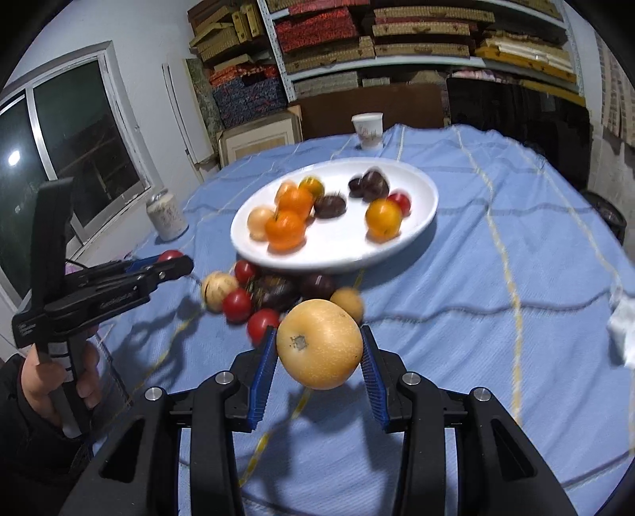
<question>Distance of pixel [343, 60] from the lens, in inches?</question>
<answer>approx. 38.8 inches</answer>
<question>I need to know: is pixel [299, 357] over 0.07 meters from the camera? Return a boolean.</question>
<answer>true</answer>
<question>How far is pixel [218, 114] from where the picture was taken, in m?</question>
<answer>approx. 1.450 meters</answer>
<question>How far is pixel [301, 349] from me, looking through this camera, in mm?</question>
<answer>approx. 102 millimeters</answer>
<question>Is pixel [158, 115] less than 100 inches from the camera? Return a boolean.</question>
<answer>true</answer>
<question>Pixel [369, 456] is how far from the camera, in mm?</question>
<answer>approx. 111 millimeters</answer>
